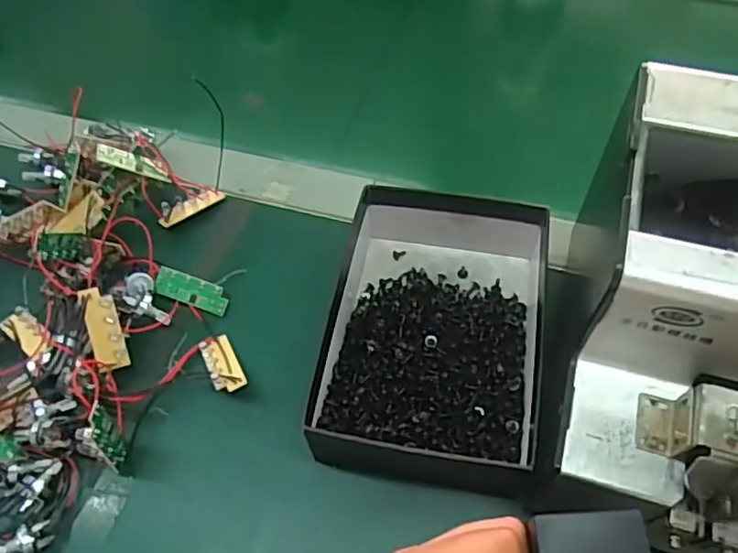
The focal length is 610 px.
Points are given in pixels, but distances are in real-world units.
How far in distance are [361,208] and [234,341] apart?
0.113 meters

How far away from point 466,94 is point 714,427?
66.9cm

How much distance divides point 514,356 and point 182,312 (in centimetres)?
20.5

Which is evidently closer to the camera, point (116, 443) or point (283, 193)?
point (116, 443)

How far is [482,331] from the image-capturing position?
14.31 inches

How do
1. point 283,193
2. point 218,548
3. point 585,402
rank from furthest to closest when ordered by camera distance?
1. point 283,193
2. point 218,548
3. point 585,402

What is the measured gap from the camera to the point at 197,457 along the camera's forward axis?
34.1cm

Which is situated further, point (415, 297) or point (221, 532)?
point (415, 297)

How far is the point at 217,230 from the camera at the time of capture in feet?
1.407

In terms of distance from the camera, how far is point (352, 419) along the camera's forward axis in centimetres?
32.2

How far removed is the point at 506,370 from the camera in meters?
0.346

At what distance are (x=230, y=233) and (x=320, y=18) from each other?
17.70 inches

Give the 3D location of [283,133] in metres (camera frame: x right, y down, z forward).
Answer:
(-0.123, -0.205, 0.878)

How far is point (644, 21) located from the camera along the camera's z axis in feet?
2.209

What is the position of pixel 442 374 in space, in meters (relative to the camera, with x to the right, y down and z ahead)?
(0.042, 0.056, 0.347)

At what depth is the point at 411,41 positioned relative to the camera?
0.795 metres

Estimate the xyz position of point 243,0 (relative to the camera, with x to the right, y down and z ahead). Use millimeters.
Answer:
(-152, -333, 740)

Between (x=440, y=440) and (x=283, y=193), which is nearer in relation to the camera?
(x=440, y=440)

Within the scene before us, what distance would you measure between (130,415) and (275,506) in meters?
0.099

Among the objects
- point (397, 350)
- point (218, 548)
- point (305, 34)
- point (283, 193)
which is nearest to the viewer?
point (218, 548)

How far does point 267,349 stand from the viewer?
0.373m

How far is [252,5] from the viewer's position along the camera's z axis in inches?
29.31

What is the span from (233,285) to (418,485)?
173 mm
